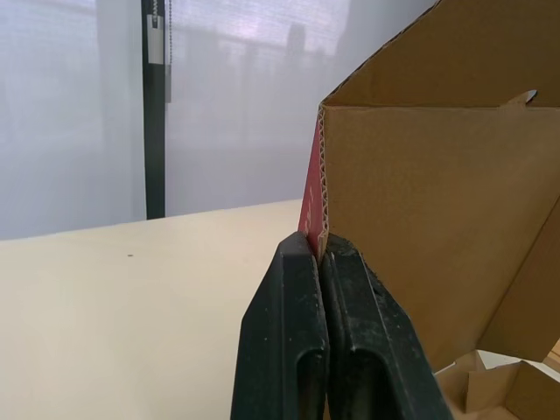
- Could you check if point <351, 82> is closer to the camera than 10 cm?
a) Yes
b) No
- a
- Please report the distance between the lens and point <131, 108>.
a) 60.2 cm
b) 26.2 cm
c) 39.7 cm
- a
- What's the depth of point <128, 154> in this frame?
a) 15.1 cm
b) 62.6 cm
c) 30.8 cm
d) 127.2 cm
- b
